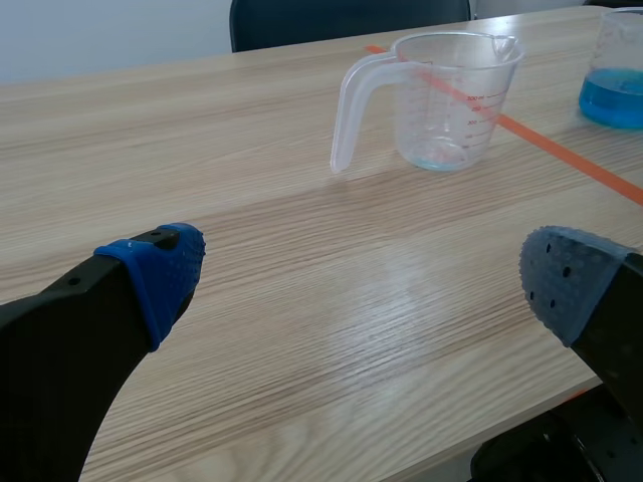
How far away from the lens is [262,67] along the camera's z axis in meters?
0.542

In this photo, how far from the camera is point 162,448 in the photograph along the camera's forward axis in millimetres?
166

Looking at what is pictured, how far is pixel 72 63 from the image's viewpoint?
0.821 meters

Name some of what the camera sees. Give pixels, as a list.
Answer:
- clear cup (442, 95)

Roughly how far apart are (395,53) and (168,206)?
204mm

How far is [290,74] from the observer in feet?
1.698

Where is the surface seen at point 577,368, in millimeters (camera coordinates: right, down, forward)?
(122, 58, 189)

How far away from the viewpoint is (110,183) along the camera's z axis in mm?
328

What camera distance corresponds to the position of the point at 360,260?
0.822 ft

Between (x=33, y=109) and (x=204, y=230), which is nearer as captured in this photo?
(x=204, y=230)

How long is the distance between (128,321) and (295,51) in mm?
598

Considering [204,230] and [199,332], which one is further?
[204,230]

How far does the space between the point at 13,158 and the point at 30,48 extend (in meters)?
0.603

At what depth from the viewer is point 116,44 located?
2.689ft

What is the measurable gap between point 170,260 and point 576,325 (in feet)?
0.306

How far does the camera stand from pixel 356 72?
276 millimetres

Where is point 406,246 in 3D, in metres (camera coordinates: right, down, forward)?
(0.053, -0.001, 0.259)

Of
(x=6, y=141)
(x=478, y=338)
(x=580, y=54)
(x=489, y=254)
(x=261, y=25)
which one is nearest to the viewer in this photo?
(x=478, y=338)
